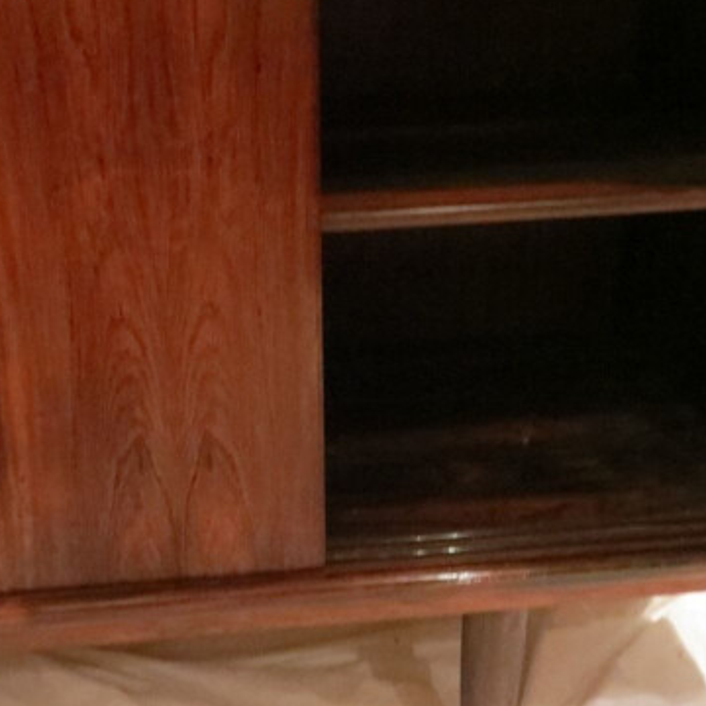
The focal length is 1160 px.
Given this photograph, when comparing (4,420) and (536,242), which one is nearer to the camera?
(4,420)

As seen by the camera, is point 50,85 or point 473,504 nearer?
point 50,85

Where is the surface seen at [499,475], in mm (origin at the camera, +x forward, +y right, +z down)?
(975, 117, 99)

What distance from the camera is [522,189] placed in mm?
813

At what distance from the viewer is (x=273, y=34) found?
27.9 inches

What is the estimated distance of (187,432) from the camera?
2.64ft

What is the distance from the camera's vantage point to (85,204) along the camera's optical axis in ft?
2.38

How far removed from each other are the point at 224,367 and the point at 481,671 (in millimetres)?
377

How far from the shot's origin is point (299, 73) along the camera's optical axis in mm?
722

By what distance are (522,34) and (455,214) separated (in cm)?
36

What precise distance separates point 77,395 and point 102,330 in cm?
5

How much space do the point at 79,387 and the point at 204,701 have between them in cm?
44

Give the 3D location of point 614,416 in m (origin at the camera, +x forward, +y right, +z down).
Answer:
(1.06, 0.23, 0.05)

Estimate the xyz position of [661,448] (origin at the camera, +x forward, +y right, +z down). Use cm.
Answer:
(101, 26, 8)

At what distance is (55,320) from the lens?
2.47 feet

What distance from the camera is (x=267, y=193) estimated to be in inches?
29.5

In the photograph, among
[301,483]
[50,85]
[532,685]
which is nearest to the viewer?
[50,85]

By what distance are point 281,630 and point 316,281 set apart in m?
0.50

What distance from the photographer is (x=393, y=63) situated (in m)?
1.06

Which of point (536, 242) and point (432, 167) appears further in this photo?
point (536, 242)

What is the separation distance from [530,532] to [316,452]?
7.5 inches

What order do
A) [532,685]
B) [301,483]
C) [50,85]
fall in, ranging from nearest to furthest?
[50,85] < [301,483] < [532,685]

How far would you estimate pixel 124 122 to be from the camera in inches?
28.1
